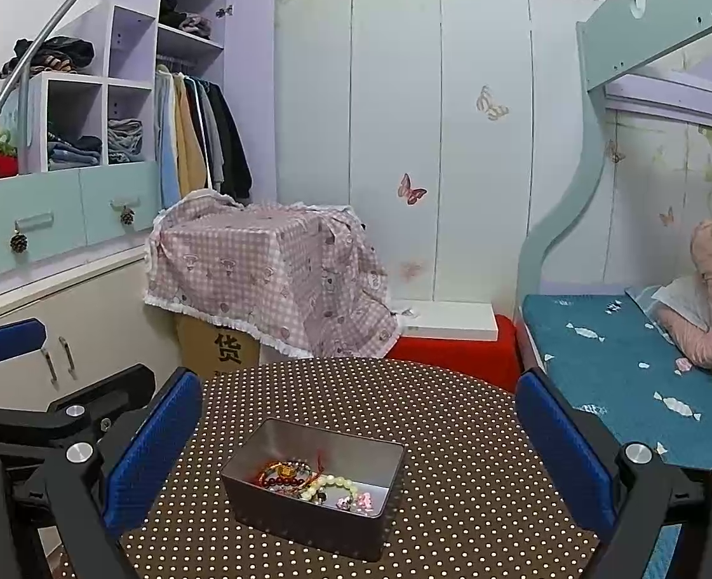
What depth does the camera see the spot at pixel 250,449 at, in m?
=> 0.345 m
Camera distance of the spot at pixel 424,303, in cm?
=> 172.9 cm
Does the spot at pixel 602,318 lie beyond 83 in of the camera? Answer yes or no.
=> no
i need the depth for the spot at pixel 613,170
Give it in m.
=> 1.367 m
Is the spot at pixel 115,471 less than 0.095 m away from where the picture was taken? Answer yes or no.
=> yes
